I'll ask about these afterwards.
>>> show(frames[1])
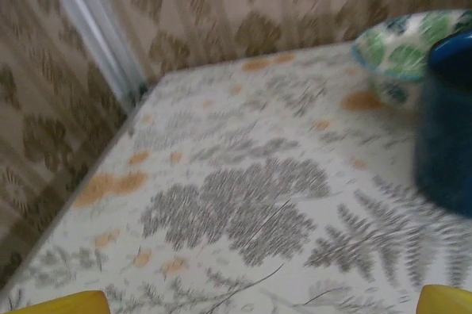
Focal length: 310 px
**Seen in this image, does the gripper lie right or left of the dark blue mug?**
left

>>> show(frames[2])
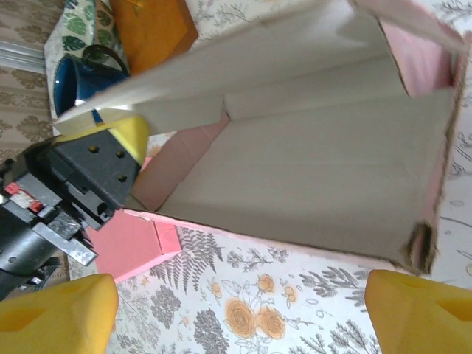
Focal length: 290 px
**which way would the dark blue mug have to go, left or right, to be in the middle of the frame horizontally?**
right

